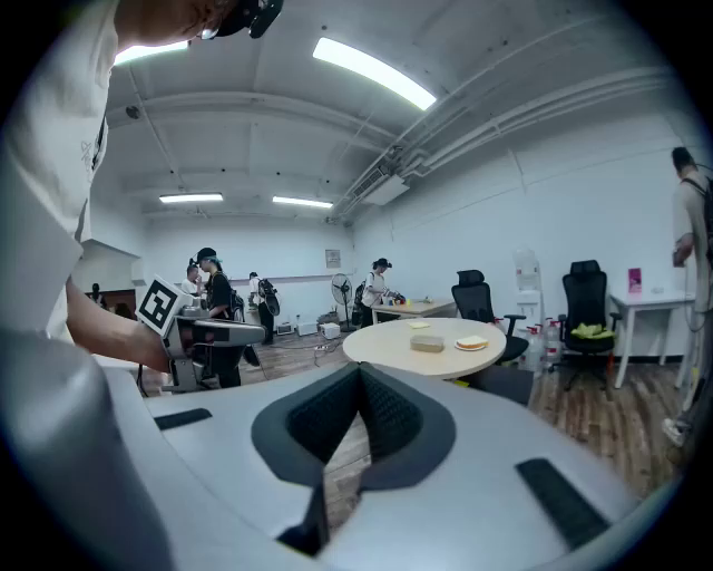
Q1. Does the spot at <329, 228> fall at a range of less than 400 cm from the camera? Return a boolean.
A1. False

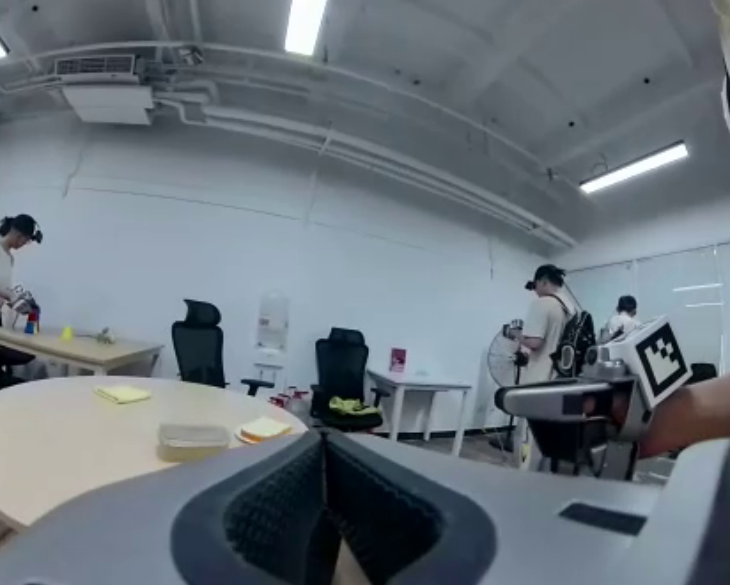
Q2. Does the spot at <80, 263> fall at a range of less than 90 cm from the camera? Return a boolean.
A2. False

